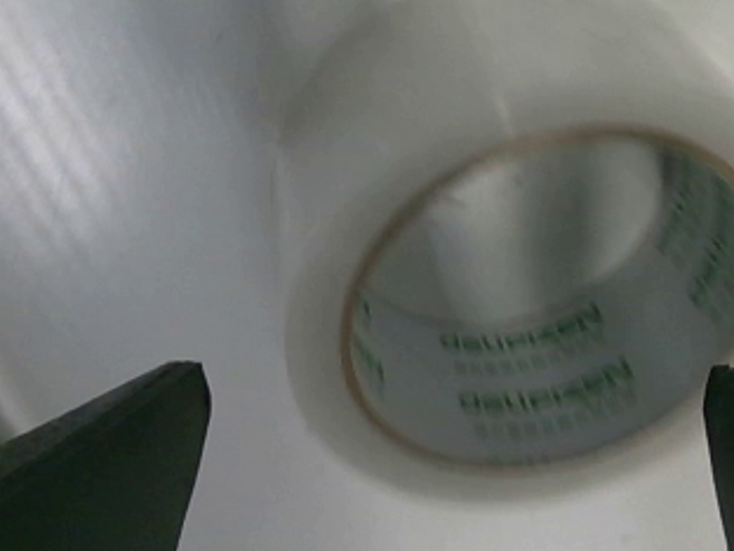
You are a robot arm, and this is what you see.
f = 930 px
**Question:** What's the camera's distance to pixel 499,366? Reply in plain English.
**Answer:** From the viewpoint of this photo, pixel 499,366 is 21 cm away.

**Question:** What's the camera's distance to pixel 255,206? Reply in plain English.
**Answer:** From the viewpoint of this photo, pixel 255,206 is 19 cm away.

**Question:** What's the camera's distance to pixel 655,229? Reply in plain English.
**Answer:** From the viewpoint of this photo, pixel 655,229 is 20 cm away.

